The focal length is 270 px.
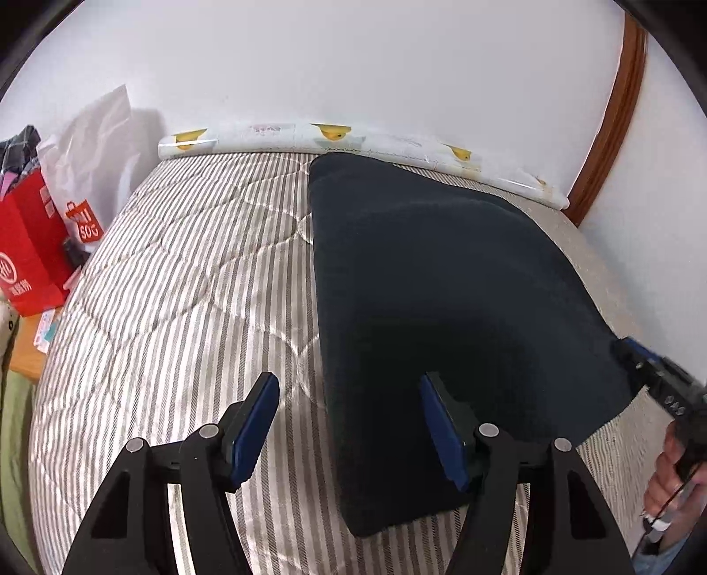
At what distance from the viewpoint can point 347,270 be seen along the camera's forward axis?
140 mm

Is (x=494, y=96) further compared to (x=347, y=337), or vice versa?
(x=494, y=96)

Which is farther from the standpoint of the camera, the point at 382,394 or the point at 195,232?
the point at 195,232

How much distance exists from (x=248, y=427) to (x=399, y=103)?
20.12 inches

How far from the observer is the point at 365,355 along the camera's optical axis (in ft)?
0.374

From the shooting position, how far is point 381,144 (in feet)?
1.274

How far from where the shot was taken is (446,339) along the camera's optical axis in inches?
4.94

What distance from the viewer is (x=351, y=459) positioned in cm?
9.4

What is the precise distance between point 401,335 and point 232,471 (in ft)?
0.294

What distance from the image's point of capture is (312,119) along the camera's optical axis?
0.383m

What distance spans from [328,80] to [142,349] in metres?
0.459

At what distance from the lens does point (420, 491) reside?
0.295 ft

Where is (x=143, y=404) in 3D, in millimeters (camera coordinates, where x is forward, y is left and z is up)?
(138, 140, -67)

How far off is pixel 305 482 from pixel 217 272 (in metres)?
0.179

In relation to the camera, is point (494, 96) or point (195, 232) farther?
point (494, 96)

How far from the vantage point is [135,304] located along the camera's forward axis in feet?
0.605

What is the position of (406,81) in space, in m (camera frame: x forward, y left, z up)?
(0.342, -0.101, 0.391)
